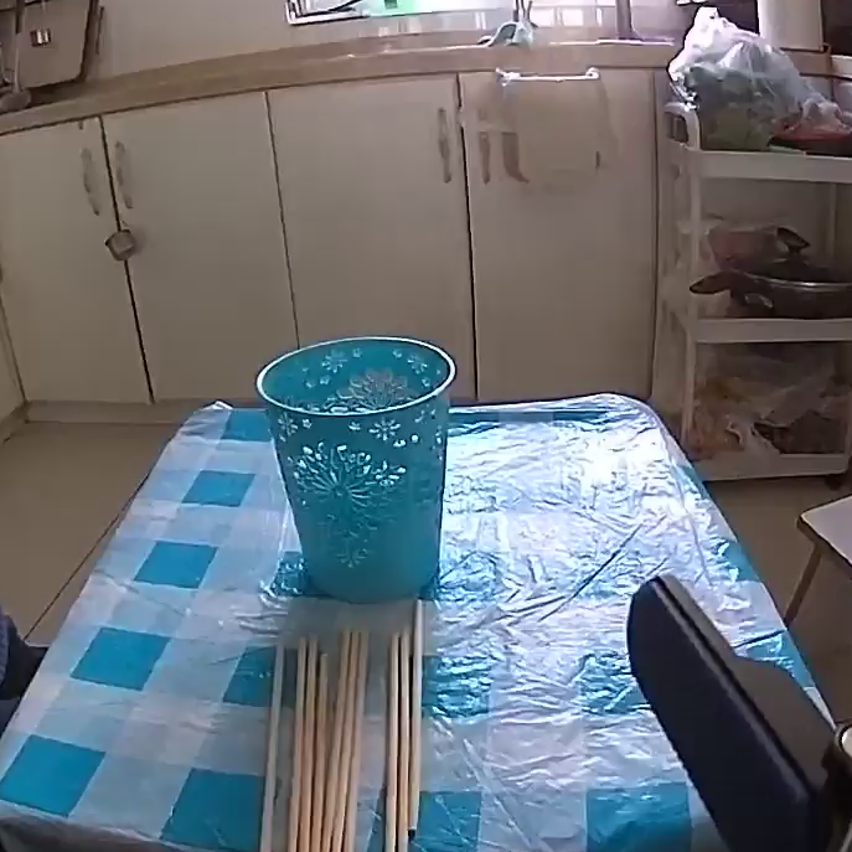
the teal basket measured width	11 centimeters.
length of the teal basket	20 centimeters.
the teal basket depth from viewpoint	49 centimeters.
